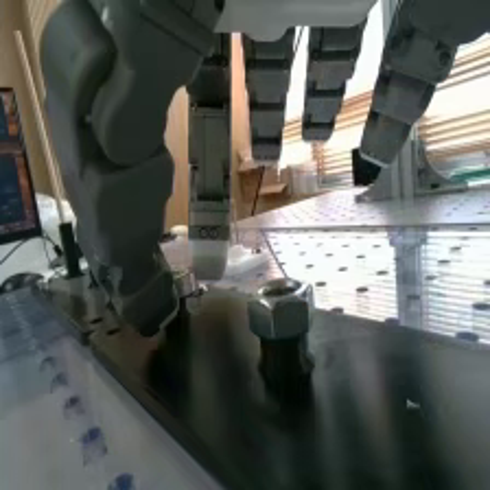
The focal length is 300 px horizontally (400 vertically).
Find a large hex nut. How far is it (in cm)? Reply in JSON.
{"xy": [283, 309], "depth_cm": 8.4}
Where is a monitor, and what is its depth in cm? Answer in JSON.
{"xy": [18, 215], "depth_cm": 82.4}
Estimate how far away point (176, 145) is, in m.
2.985
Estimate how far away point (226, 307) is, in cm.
14.8
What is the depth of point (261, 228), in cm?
41.8
